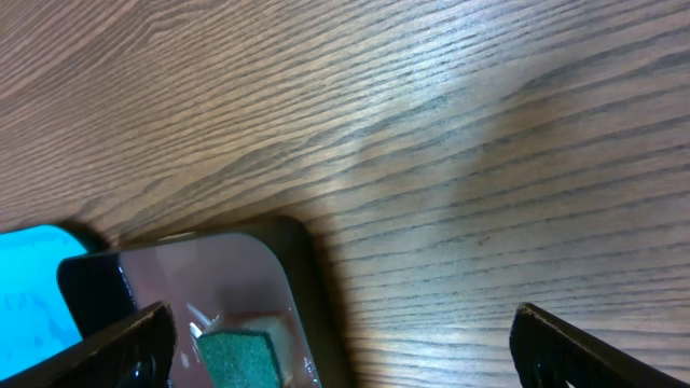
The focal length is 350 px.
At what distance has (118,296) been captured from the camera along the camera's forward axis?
26.5 centimetres

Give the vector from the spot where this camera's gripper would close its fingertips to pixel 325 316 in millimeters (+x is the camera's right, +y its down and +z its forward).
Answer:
(-10, 37, 109)

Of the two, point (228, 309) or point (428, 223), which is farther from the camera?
point (228, 309)

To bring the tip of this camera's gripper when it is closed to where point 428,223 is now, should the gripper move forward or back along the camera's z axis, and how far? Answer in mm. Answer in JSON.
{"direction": "forward", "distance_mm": 83}

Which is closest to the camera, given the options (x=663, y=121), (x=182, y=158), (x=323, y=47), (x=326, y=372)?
(x=663, y=121)

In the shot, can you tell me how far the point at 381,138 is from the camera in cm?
17.4

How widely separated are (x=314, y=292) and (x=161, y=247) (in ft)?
0.411

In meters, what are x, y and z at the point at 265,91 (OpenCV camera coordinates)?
(-0.041, -0.055, 0.189)

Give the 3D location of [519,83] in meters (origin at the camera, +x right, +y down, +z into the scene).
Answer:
(0.075, -0.046, 0.146)

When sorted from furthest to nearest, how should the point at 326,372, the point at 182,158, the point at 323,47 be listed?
the point at 182,158, the point at 326,372, the point at 323,47

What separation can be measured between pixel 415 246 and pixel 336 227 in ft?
0.145

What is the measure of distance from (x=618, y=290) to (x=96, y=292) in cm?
31.9

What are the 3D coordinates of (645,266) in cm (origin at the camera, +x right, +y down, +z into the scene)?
(13.0, 3.2, 14.9)

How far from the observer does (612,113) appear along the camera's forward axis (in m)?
0.138

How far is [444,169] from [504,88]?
0.043 m

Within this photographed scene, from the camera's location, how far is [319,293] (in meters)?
0.204

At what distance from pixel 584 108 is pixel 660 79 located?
0.97 inches

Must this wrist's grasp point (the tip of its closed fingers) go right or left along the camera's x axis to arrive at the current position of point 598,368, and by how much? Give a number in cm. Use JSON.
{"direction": "right", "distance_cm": 4.8}

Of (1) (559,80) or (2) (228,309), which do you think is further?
(2) (228,309)

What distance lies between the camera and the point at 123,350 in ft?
0.240

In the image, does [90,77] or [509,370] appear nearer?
[509,370]

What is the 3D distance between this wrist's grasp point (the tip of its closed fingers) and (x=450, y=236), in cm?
9.8

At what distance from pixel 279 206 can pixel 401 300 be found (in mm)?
88

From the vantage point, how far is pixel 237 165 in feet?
0.686

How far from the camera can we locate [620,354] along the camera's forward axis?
0.216 ft

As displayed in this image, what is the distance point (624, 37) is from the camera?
0.130 m

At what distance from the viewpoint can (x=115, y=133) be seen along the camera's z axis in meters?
0.238
